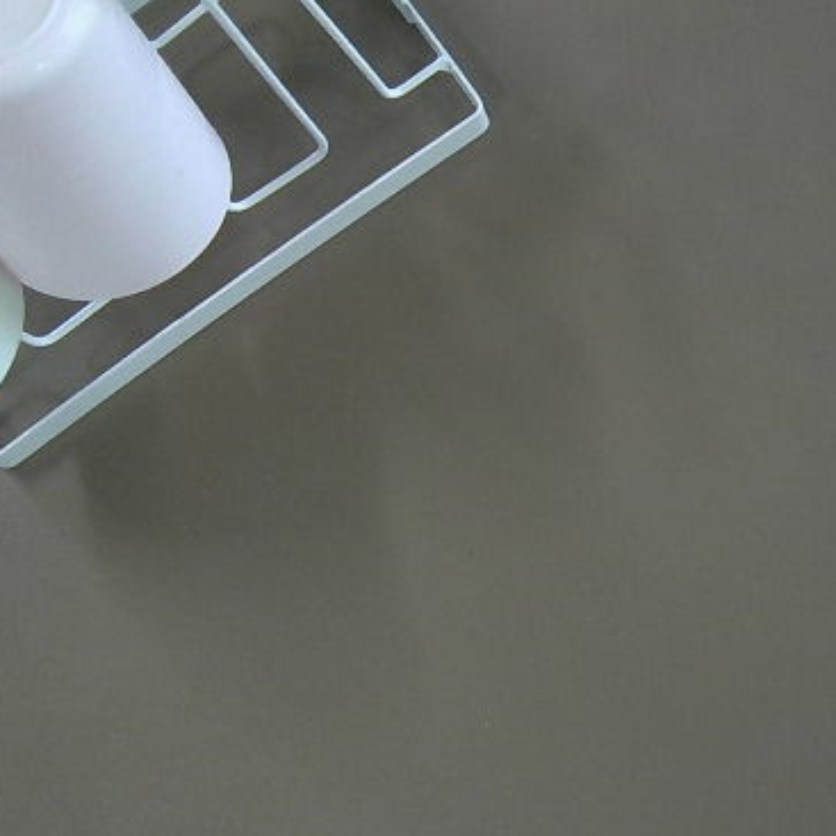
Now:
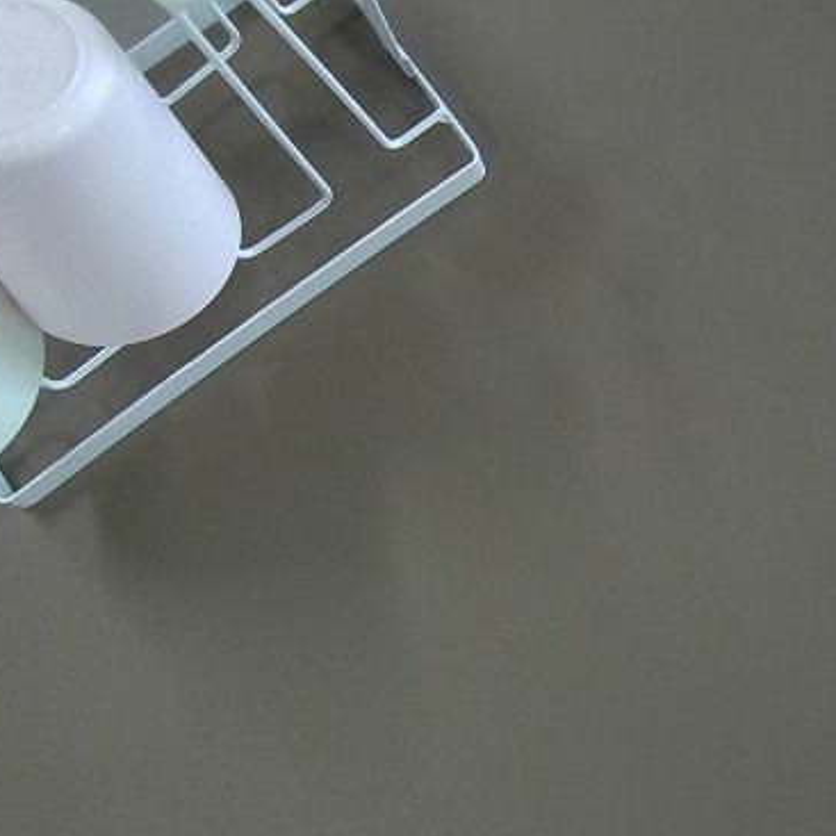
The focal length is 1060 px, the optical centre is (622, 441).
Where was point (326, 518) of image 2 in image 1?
[321, 484]
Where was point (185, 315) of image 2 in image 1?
[172, 270]
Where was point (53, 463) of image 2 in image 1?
[35, 422]
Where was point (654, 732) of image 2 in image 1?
[660, 709]
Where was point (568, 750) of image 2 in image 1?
[570, 726]
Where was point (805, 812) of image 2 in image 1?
[814, 792]
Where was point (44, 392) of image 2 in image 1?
[24, 348]
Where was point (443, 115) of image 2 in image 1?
[444, 63]
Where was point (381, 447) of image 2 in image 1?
[378, 411]
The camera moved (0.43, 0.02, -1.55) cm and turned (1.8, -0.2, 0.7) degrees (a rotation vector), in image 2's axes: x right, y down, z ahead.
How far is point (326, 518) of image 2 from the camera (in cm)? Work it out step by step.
In image 1: (321, 484)
Lens distortion: small
Corrected for the turn = (321, 484) rotated by (-1.8, 0.2, -0.7) degrees = (325, 521)
Shift in y = 521 - 518 = 3 px, too small to triangulate
Depth by eye ≈ 40.6 cm
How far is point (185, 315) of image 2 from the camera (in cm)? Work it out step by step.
In image 1: (172, 270)
Lens distortion: small
Corrected for the turn = (172, 270) rotated by (-1.8, 0.2, -0.7) degrees = (177, 310)
Shift in x = 177 - 185 = -8 px, too small to triangulate
Depth by eye ≈ 33.4 cm
